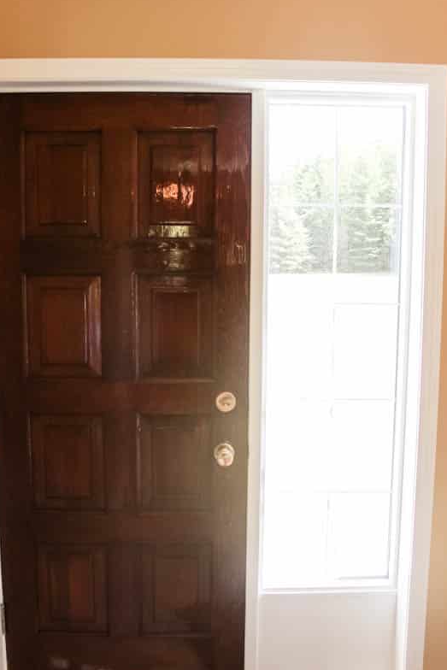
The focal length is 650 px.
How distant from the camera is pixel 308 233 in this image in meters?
2.23

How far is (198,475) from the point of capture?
2252mm

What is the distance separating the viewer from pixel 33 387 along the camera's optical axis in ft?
7.20

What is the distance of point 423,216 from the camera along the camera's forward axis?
6.87 ft

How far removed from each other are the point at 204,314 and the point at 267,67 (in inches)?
31.3

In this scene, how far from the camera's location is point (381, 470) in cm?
232

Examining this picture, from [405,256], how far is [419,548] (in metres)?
0.99

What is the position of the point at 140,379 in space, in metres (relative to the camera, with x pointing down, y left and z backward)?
(0.15, 0.28, -2.20)

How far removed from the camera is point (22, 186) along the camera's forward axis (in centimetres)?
213

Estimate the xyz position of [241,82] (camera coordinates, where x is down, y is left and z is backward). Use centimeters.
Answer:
(-79, -6, -204)

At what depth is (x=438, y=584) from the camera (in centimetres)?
223

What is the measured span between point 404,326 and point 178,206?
869 mm

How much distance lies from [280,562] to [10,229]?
1.50 meters

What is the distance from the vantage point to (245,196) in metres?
2.14

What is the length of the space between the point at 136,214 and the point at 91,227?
154mm

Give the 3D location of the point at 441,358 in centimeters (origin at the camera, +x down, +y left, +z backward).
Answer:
(8, -72, -215)

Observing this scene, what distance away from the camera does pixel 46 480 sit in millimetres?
2247

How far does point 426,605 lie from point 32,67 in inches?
85.5
